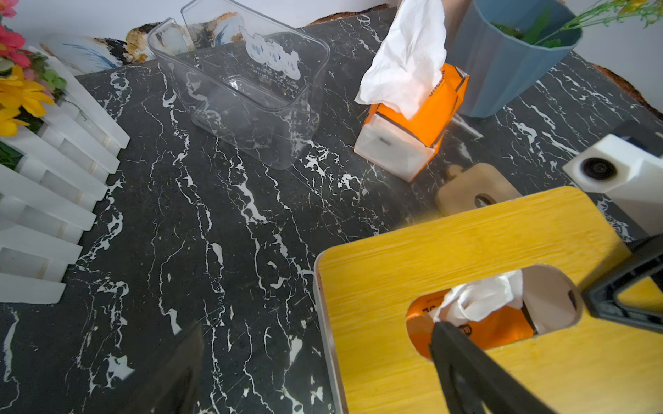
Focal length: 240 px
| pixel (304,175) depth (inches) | 12.6 |
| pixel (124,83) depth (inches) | 13.7 |
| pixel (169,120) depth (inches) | 13.0 |
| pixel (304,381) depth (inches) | 9.1 |
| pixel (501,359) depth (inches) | 6.2 |
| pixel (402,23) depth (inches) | 11.0 |
